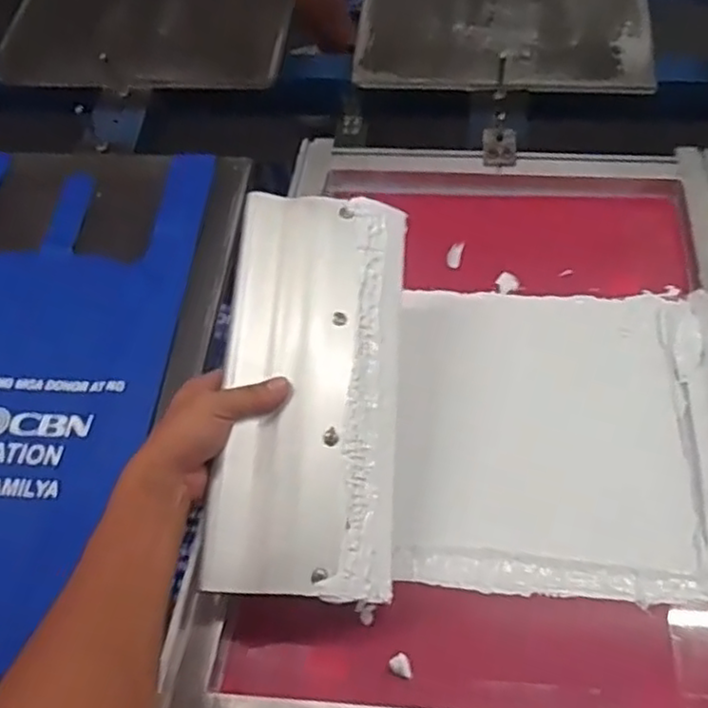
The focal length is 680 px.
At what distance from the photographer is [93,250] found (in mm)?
849

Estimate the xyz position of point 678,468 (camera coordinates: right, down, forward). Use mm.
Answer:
(285, 101, 569)

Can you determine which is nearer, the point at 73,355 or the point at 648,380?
the point at 648,380

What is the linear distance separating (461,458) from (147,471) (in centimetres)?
27.0

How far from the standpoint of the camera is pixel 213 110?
1016mm

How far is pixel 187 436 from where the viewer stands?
0.512 metres

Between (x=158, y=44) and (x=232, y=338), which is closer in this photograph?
(x=232, y=338)

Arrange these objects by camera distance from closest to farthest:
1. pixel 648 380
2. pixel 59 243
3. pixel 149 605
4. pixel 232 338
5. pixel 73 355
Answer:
pixel 149 605 < pixel 232 338 < pixel 648 380 < pixel 73 355 < pixel 59 243

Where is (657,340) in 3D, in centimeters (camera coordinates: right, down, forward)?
(29.9, -1.3, 64.3)

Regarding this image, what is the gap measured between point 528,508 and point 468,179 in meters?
0.401

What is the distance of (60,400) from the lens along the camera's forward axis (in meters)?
0.744

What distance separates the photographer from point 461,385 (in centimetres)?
64.9

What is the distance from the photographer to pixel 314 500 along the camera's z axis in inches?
20.19

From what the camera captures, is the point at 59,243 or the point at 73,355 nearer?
the point at 73,355

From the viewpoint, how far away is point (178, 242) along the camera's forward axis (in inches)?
32.66

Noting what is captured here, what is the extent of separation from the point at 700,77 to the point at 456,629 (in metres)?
0.768

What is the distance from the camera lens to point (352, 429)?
1.754 ft

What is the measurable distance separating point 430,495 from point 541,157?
0.441 meters

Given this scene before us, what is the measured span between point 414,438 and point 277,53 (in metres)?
0.631

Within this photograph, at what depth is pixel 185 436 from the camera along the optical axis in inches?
20.16

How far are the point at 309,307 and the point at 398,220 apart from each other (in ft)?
0.397

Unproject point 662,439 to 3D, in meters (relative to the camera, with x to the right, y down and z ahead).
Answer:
(0.280, 0.078, 0.589)

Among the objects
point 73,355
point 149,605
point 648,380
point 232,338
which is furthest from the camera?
point 73,355
